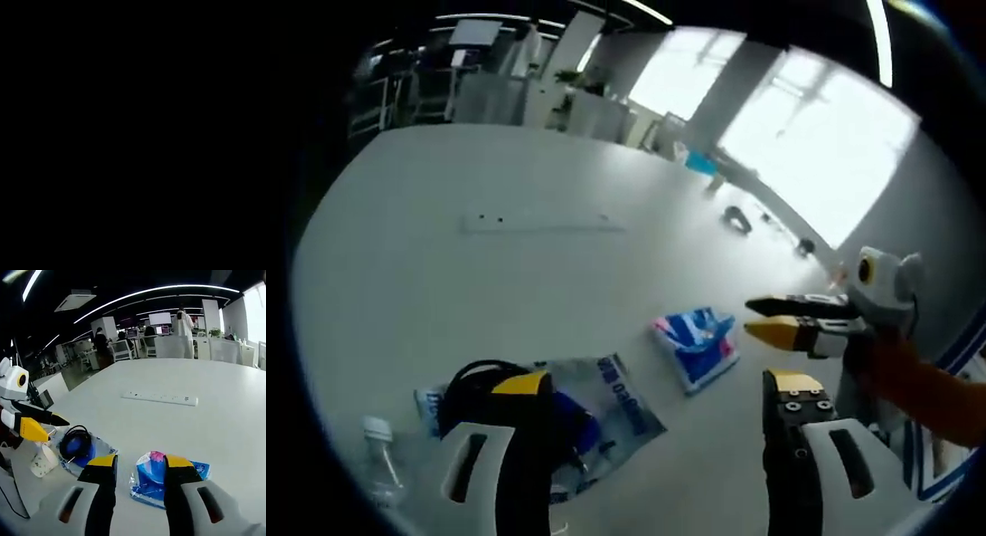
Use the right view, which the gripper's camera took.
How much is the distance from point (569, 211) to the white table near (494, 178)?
183 mm
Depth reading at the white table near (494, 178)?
372 mm
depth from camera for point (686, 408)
251 mm
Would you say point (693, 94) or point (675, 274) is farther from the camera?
point (693, 94)
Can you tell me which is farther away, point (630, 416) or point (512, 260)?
point (512, 260)
